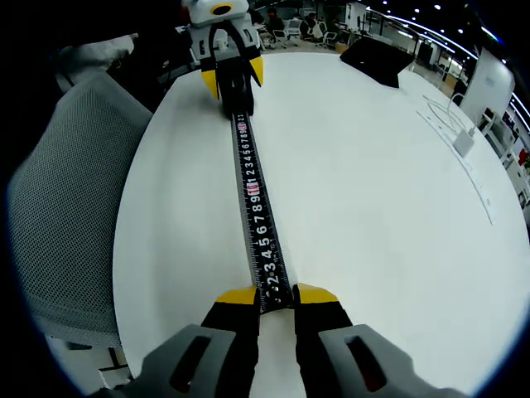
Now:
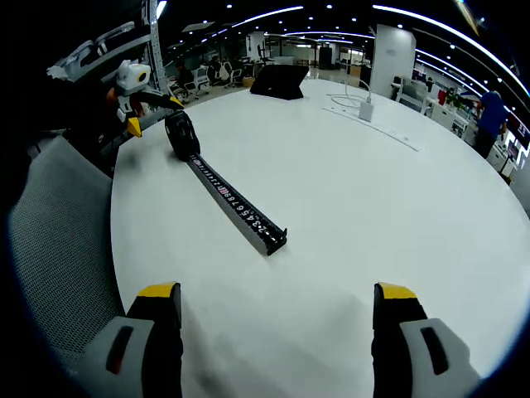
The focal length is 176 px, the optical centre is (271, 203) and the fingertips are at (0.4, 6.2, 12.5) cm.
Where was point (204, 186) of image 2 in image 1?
[234, 164]
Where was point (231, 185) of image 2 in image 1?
[264, 181]
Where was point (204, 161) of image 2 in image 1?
[251, 128]
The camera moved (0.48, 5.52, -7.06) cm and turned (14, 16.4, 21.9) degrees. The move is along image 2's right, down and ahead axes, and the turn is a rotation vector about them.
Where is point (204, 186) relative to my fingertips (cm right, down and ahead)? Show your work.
Same point in image 1: (234, 164)
Lens distortion: small
Corrected for the turn = (234, 164) rotated by (-14, -16.4, -21.9) degrees = (173, 233)
Parallax in y = 233 − 186 = 47 px
Pixels from centre = 233 − 203 = 30 px
Depth = (focal length × move down − pixels from centre × move ahead) ÷ parallax = (176 × 5.52 − 30 × (-7.06)) ÷ 47 = (971.52 − (-211.8)) ÷ 47 = 1183.32 ÷ 47 = 25.2 cm
Right of the camera ≈ -10.2 cm
Down from the camera ≈ -2.6 cm
From the fingertips = (right, down, depth) − fingertips = (-10.2, -2.6, 25.2) − (0.4, 6.2, 12.5) = (-10.6, -8.8, 12.7) cm
Between the fingers? no
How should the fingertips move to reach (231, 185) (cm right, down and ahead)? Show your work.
Same point in image 1: (264, 181)
Lens distortion: small
Corrected for the turn = (264, 181) rotated by (-14, -16.4, -21.9) degrees = (213, 238)
Parallax in y = 238 − 185 = 53 px
Pixels from centre = 238 − 203 = 35 px
Depth = (focal length × move down − pixels from centre × move ahead) ÷ parallax = (176 × 5.52 − 35 × (-7.06)) ÷ 53 = (971.52 − (-247.1)) ÷ 53 = 1218.62 ÷ 53 = 23.0 cm
Right of the camera ≈ -5.4 cm
Down from the camera ≈ -2.4 cm
From the fingertips = (right, down, depth) − fingertips = (-5.4, -2.4, 23.0) − (0.4, 6.2, 12.5) = (-5.8, -8.6, 10.5) cm
Between the fingers? no
